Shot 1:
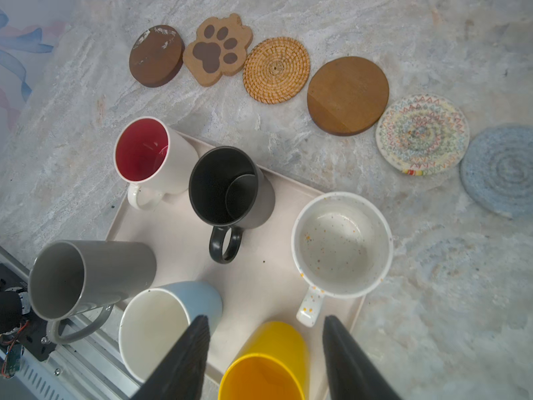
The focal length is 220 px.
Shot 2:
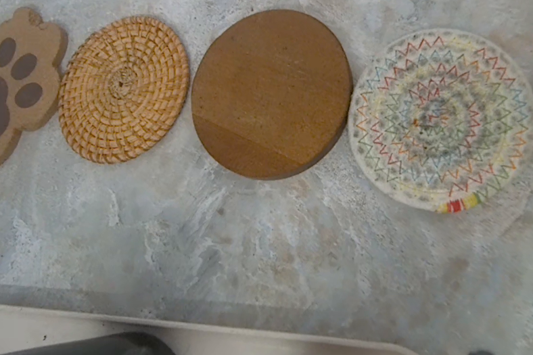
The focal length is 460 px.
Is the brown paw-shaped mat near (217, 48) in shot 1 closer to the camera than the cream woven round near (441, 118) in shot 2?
No.
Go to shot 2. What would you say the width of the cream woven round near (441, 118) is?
Around 0.101 metres.
